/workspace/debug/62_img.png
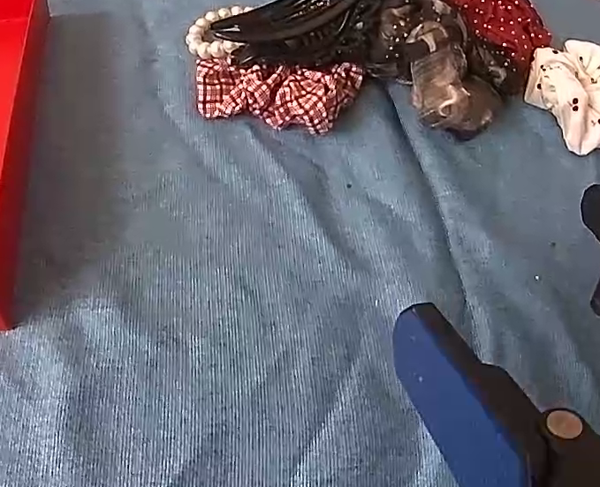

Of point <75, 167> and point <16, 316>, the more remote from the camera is point <75, 167>.
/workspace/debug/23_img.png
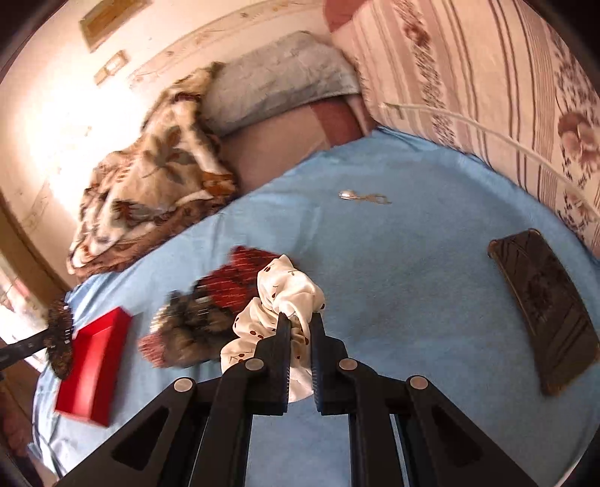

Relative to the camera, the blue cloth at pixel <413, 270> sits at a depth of twenty centimetres.
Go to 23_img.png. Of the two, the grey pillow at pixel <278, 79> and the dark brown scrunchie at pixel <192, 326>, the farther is the grey pillow.
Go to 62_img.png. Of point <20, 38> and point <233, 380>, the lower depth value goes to point <233, 380>.
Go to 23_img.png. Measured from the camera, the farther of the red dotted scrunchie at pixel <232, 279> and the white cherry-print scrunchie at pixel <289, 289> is the red dotted scrunchie.
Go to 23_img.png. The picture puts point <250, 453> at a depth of thirteen centimetres.
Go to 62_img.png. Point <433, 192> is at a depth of twenty-seven centimetres.
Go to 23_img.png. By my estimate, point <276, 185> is forty-eight centimetres from the camera.
